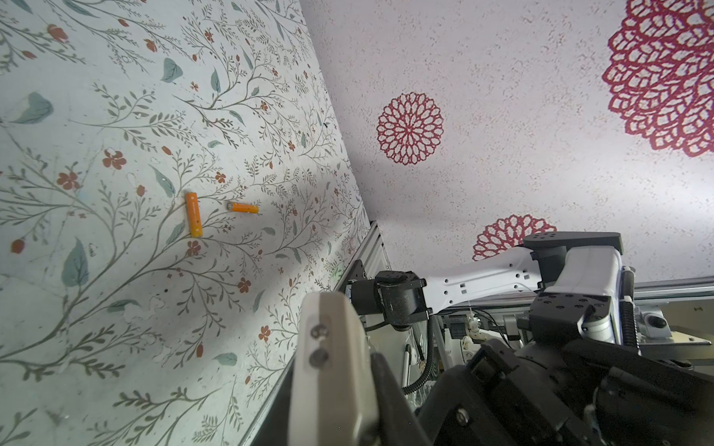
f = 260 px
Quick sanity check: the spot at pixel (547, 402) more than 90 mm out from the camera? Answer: yes
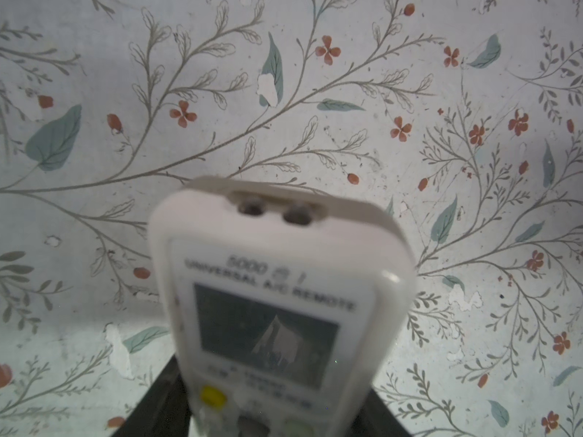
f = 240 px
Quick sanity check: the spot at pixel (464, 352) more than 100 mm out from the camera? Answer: yes
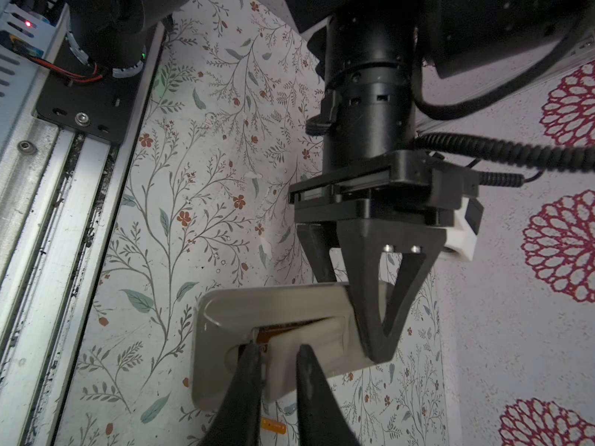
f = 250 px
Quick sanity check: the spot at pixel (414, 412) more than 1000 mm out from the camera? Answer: no
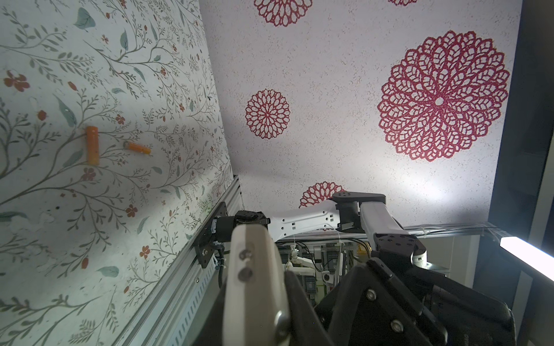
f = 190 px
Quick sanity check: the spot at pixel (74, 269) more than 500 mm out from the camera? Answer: no
